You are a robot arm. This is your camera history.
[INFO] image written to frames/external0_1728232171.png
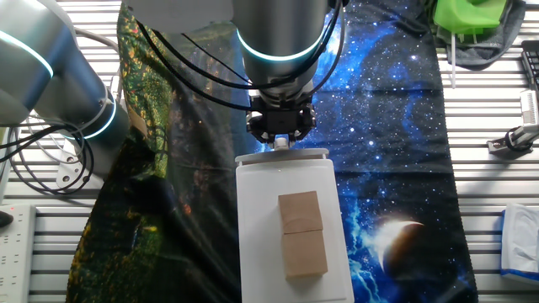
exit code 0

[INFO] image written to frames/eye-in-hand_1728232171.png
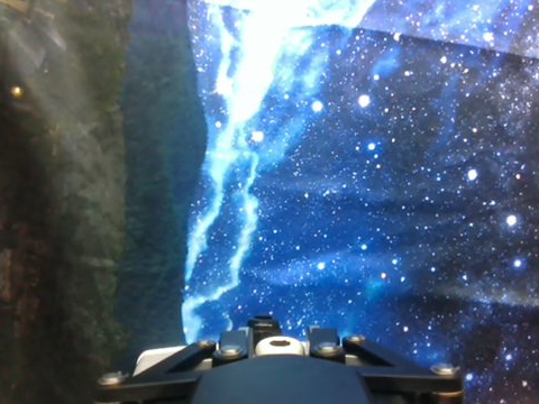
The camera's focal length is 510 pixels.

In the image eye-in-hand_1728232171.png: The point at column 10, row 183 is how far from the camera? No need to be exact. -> 396mm.
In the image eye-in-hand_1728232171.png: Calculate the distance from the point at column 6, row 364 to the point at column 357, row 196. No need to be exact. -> 280mm.
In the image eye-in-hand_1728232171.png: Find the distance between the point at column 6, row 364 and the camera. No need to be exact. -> 400mm.
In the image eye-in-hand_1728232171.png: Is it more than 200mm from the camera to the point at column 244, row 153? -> Yes.
